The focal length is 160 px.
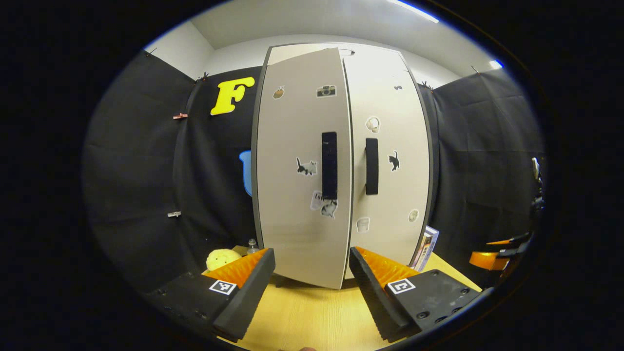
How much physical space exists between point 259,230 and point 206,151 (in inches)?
27.04

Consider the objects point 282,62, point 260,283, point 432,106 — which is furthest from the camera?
point 432,106

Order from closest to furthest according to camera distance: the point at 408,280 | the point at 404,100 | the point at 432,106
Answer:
the point at 408,280 → the point at 404,100 → the point at 432,106

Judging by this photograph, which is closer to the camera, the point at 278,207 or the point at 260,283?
the point at 260,283

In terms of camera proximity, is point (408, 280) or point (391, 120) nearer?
point (408, 280)

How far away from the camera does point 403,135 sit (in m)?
0.32

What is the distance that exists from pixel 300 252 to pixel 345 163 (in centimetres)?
28.4

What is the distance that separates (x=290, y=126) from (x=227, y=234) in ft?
2.80

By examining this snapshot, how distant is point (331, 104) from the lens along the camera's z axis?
0.32m

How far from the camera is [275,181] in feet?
1.27

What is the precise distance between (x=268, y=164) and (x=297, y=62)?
365mm

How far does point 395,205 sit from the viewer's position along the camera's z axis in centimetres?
33.3

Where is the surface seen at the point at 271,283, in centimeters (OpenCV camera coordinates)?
(-16.0, 48.3, 47.4)

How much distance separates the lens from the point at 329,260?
341 millimetres

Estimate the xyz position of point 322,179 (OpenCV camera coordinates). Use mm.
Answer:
(23, 4, 332)

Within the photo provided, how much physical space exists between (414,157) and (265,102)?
0.44 m

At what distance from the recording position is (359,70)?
310 mm

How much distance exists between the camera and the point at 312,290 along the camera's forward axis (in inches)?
17.37

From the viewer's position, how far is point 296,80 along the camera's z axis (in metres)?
0.35

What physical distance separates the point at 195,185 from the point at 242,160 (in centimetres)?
38.1

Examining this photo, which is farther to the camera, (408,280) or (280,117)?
(280,117)

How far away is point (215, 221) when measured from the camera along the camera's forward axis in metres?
0.80

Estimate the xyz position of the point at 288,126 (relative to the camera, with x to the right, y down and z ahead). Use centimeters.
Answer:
(-5.7, -14.5, 36.4)
